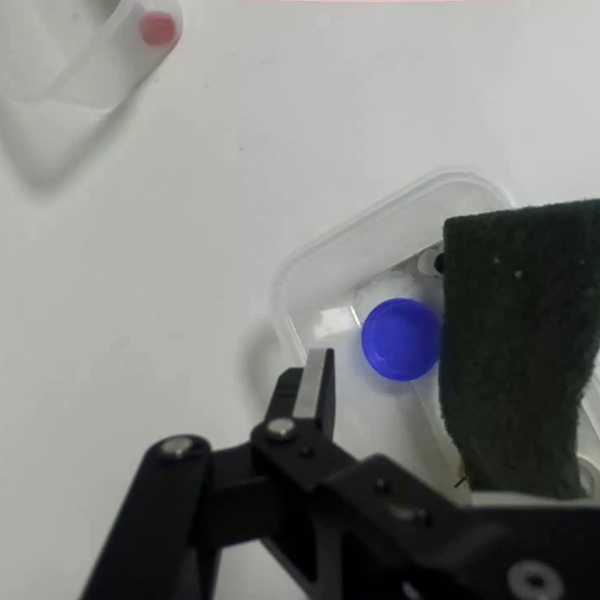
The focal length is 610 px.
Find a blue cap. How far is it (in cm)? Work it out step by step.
Position in the image: (400, 330)
Endpoints: (398, 380), (402, 298)
Apparent span = √((402 − 398)² + (380 − 298)²) = 82 px
Actual span ≈ 4.0 cm
Depth = focal length × actual span ÷ apparent span = 610 × 4.0 ÷ 82 = 29.8 cm
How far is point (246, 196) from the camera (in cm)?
35.0
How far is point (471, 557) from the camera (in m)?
0.078
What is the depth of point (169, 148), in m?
0.371
